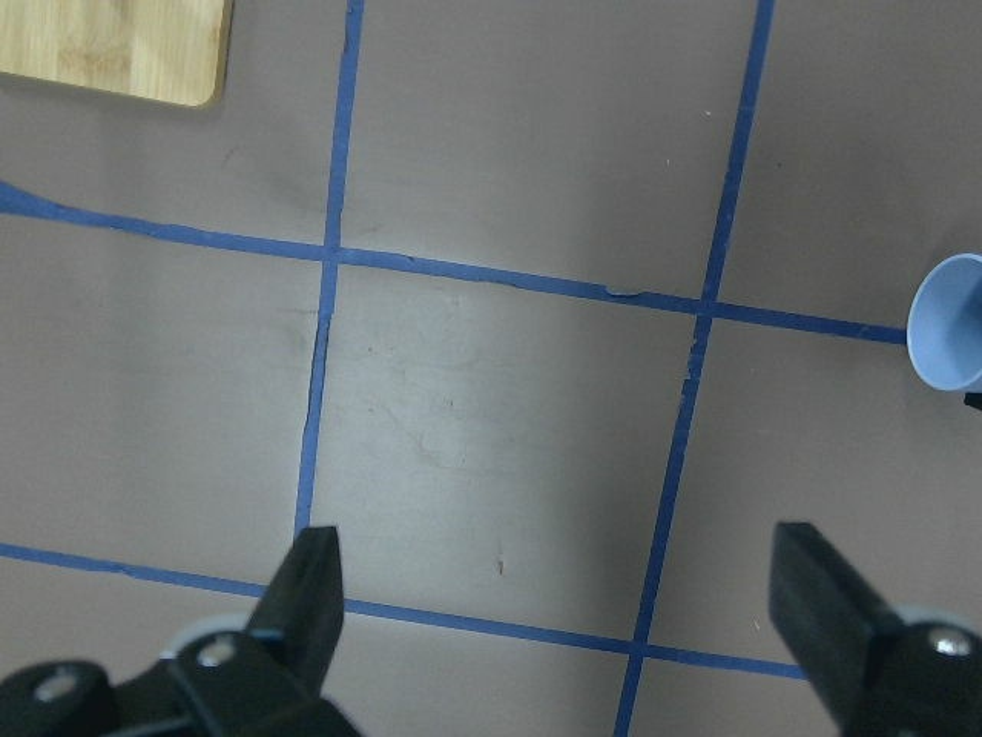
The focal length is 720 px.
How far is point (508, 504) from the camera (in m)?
0.479
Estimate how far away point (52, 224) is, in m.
0.455
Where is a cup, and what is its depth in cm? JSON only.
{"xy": [945, 310], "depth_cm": 43.6}
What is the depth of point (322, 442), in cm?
47.5
